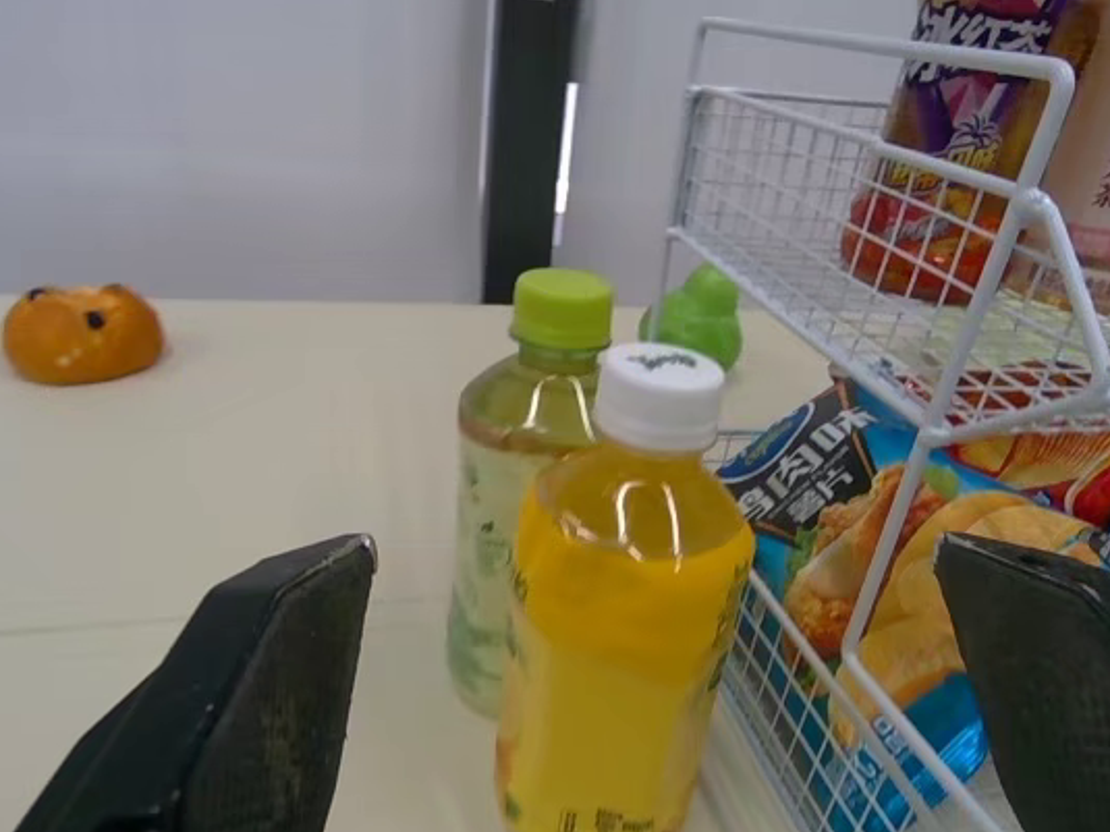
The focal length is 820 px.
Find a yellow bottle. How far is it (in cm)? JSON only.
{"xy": [619, 629], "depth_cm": 20.6}
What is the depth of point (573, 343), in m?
0.24
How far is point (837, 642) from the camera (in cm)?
26.9
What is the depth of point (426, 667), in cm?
33.0
